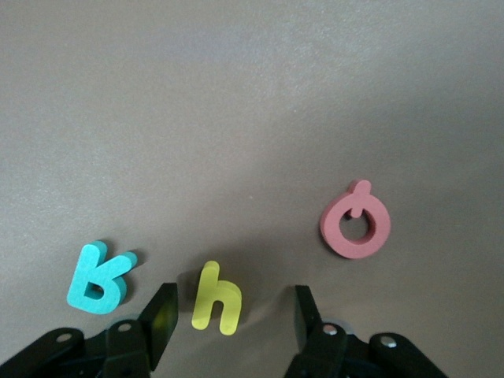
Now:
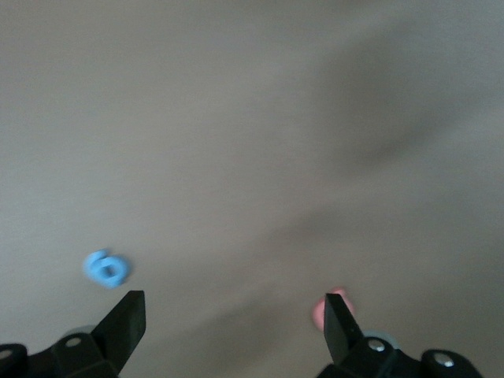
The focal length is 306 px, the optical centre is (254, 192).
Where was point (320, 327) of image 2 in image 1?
[339, 250]
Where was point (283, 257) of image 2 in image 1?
[262, 129]
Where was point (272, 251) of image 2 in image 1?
[239, 120]
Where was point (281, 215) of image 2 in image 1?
[250, 50]
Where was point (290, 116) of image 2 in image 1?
out of view
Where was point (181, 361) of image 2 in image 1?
[102, 325]
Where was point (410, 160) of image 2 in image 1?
out of view
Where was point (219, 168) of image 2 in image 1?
out of view
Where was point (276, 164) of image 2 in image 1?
out of view
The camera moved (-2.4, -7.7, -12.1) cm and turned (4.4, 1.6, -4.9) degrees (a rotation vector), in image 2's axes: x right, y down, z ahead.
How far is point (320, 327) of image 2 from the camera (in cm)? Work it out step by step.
Match in image 1: (339, 250)
Lens distortion: small
Without the rotation = (339, 250) rotated by (-4.4, -1.6, 4.9) degrees = (325, 281)
Shift in y = 281 - 327 = -46 px
Pixels from centre = 281 - 192 = 89 px
Depth = (focal length * move down - pixels from centre * move ahead) / shift = (306 * (-7.7) - 89 * (-12.1)) / (-46) = (-2356.2 - (-1076.9)) / (-46) = -1279.3 / (-46) = 27.8 cm
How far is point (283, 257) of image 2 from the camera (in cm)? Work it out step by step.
Match in image 1: (262, 129)
Lens distortion: small
Without the rotation = (262, 129) rotated by (-4.4, -1.6, 4.9) degrees = (258, 154)
Shift in y = 154 - 257 = -103 px
Pixels from centre = 154 - 192 = -38 px
Depth = (focal length * move down - pixels from centre * move ahead) / shift = (306 * (-7.7) - (-38) * (-12.1)) / (-103) = (-2356.2 - 459.8) / (-103) = -2816 / (-103) = 27.3 cm
